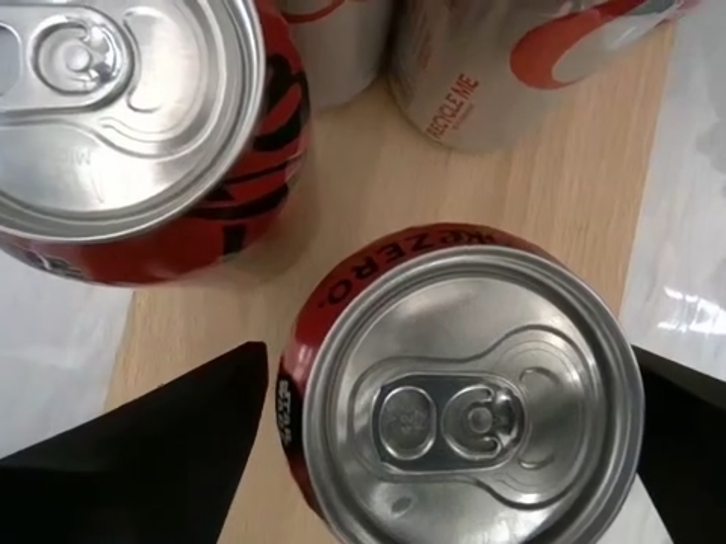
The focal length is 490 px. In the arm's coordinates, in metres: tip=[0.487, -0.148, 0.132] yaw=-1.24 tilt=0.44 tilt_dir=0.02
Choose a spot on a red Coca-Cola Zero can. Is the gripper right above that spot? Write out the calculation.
Red Coca-Cola Zero can: at (465, 401)
Where the gripper would land: (430, 362)
Error right in the image ≈ -0.002 m
Error up in the image ≈ -0.003 m
Image right, in the arm's axes = (cos(yaw), sin(yaw)) = (cos(-1.24), sin(-1.24)) = (0.325, -0.946)
Image up, in the arm's axes = (-sin(yaw), cos(yaw)) = (0.946, 0.325)
Move = error right × image right + error up × image up = -0.002 × (0.325, -0.946) + (-0.003) × (0.946, 0.325) = (-0.003, 0.001) m
Goal = tip + move = (0.487, -0.148) + (-0.003, 0.001) = (0.484, -0.147) m
Distance to move = √((-0.003)² + 0.001²) = 0.003 m
Lined up (within 0.02 m)? 0.003 < 0.02, so yes
